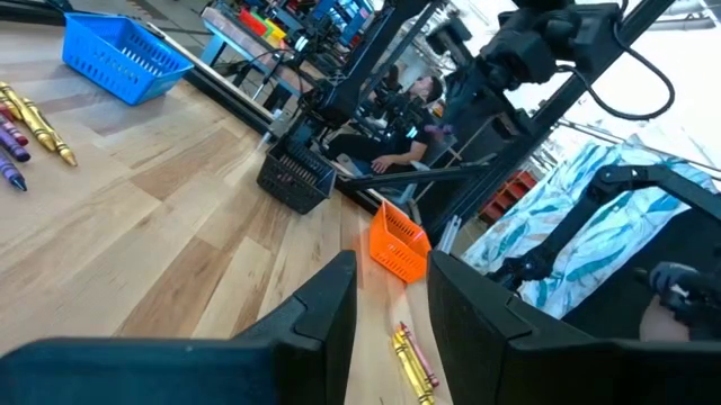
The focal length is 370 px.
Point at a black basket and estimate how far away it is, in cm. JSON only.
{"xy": [296, 176], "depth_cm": 52.6}
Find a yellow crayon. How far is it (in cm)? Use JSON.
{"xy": [65, 153], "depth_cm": 32.4}
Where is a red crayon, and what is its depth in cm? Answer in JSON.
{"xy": [403, 327], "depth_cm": 48.6}
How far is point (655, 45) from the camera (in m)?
2.965
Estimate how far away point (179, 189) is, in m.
0.406
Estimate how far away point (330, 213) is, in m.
0.646
